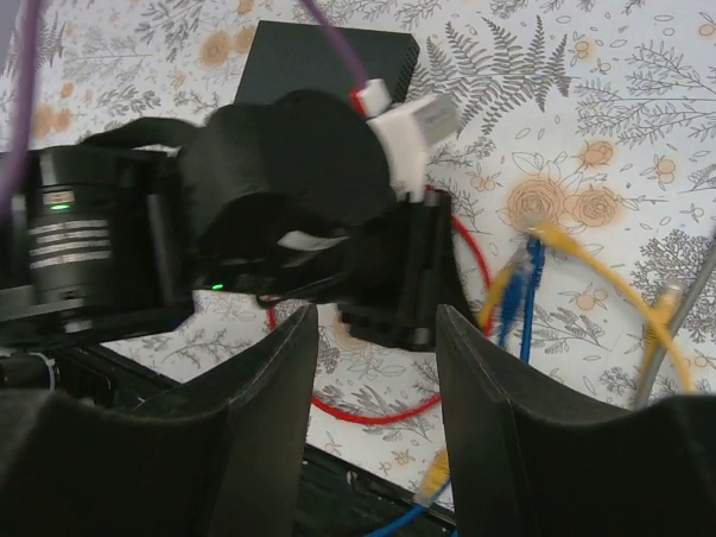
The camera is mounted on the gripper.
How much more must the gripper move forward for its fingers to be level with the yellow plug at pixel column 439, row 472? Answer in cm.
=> Approx. 2.0 cm.
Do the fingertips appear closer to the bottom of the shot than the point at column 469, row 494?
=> No.
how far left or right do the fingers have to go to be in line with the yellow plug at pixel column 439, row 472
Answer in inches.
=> Close to 1.8 in to the right.
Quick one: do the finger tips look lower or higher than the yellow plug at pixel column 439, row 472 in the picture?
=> The finger tips are higher in the picture.
